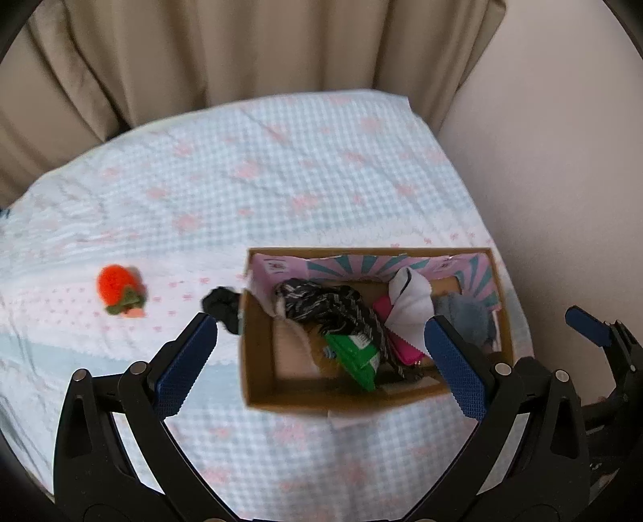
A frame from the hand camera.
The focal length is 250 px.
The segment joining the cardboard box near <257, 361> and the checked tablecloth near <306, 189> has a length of 290 mm.
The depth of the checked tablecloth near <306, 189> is 421 mm.
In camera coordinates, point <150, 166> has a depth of 416 mm.
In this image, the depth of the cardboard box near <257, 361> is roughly 248 mm.
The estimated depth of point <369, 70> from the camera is 551 mm.
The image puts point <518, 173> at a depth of 429 mm.
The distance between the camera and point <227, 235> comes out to 379 mm.
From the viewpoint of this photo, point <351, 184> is 431 mm away.
